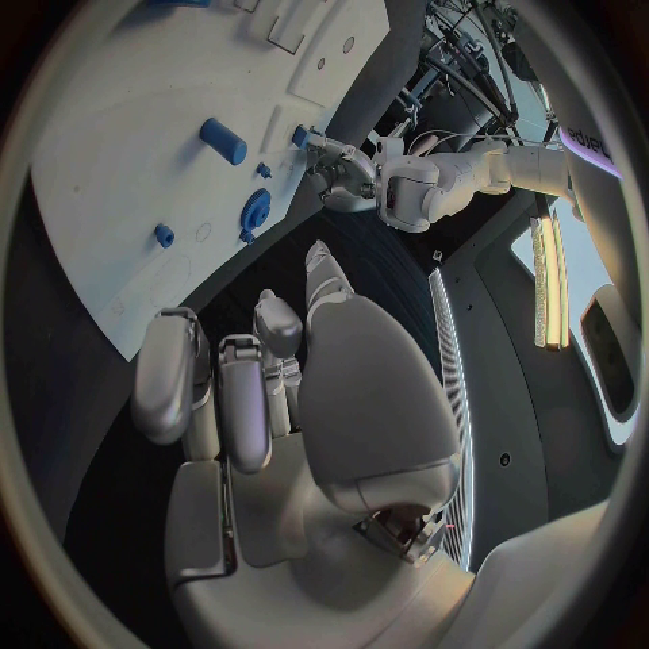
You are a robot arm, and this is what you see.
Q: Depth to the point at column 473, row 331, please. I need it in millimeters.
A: The distance between the lens and the point at column 473, row 331 is 1473 millimeters.
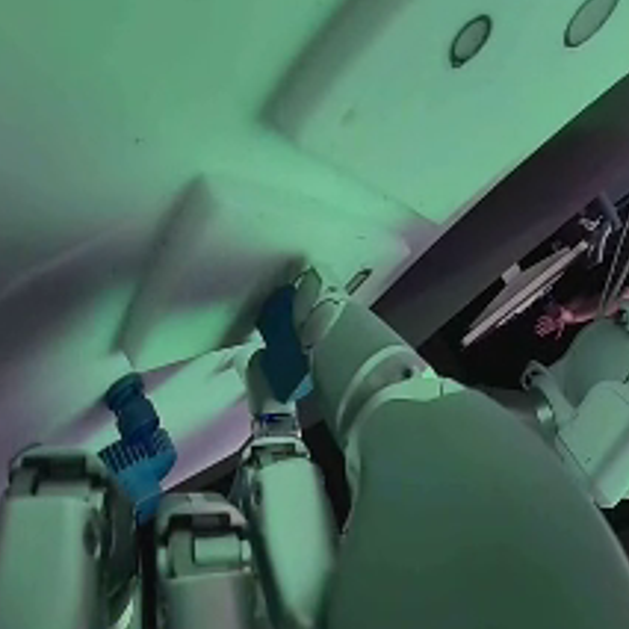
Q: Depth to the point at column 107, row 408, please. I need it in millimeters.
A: The distance between the lens and the point at column 107, row 408 is 128 millimeters.
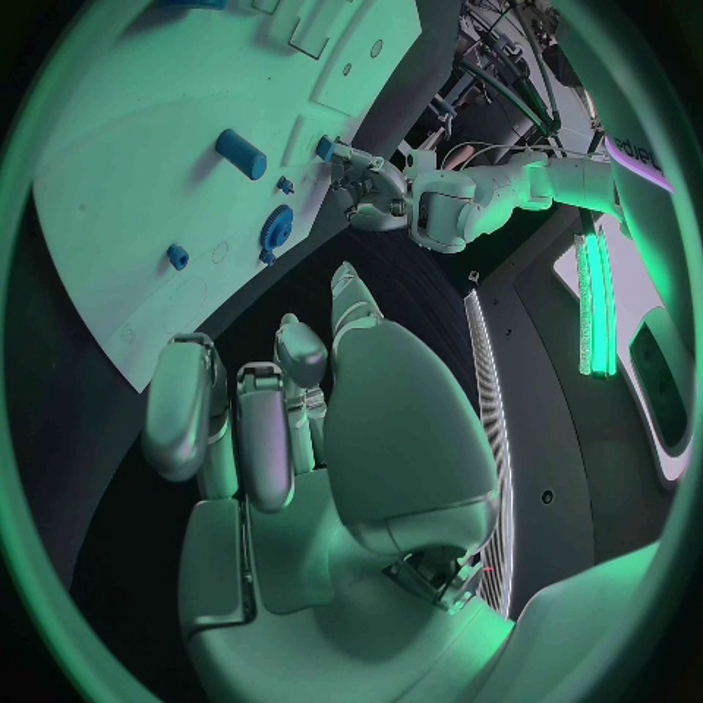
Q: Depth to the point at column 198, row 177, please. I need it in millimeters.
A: The distance between the lens and the point at column 198, row 177 is 97 millimeters.
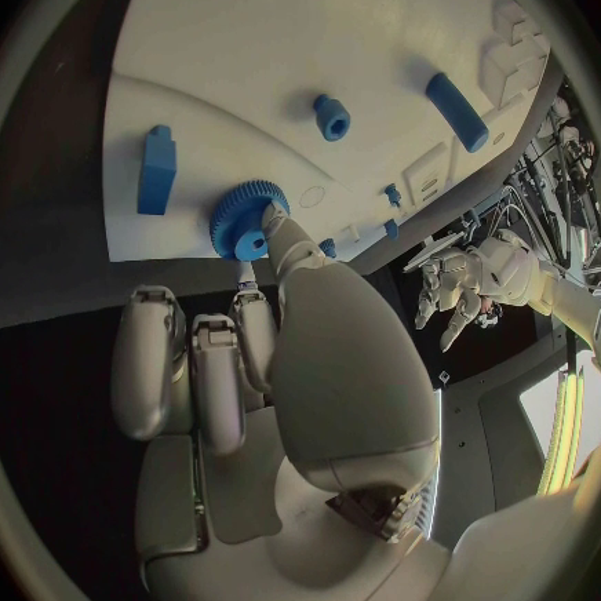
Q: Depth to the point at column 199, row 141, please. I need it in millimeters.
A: The distance between the lens and the point at column 199, row 141 is 63 millimeters.
